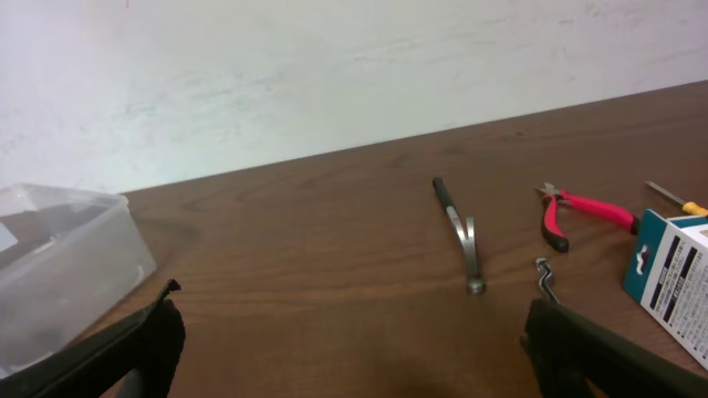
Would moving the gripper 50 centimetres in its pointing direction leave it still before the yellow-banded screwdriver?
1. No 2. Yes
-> 1
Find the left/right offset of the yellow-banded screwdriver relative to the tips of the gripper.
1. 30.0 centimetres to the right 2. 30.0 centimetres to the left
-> 1
